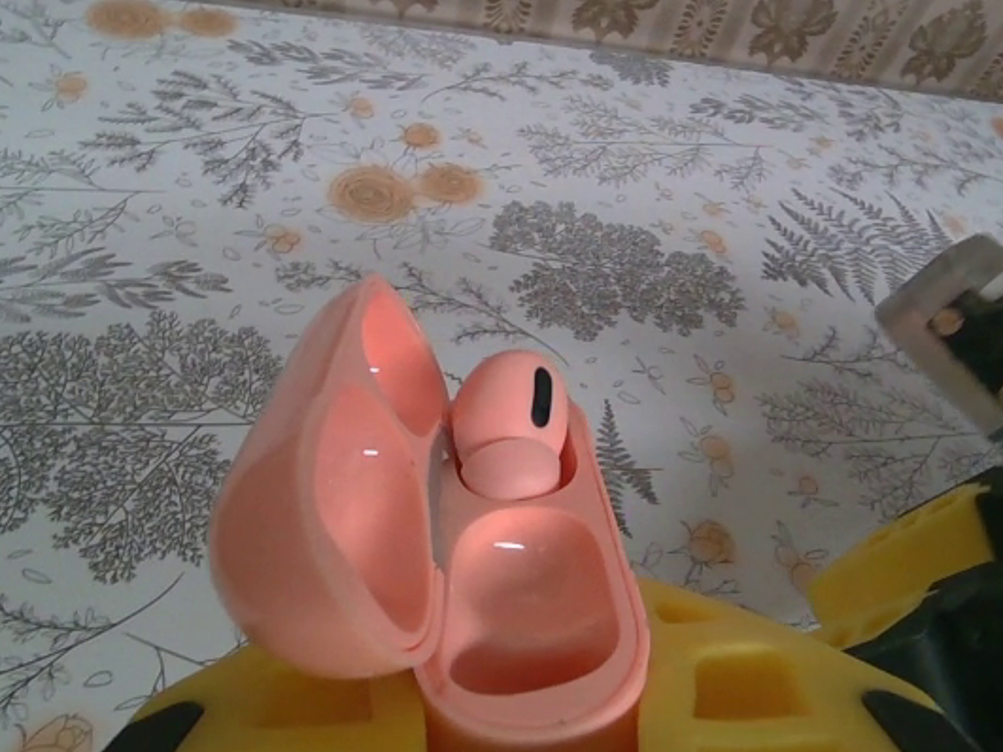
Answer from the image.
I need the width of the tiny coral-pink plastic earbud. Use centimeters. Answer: 1.4 centimetres
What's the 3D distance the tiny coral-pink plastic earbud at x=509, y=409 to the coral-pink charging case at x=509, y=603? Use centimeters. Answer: My estimate is 2.4 centimetres.
